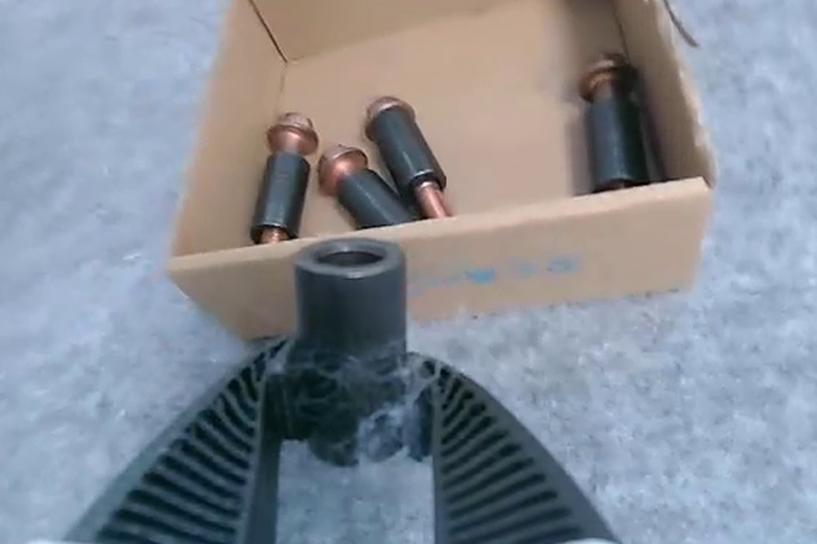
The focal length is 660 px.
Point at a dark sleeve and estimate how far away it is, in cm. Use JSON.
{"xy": [347, 323], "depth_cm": 9.3}
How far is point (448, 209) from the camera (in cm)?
22.9
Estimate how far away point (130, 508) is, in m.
0.07
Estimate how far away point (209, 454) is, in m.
0.08
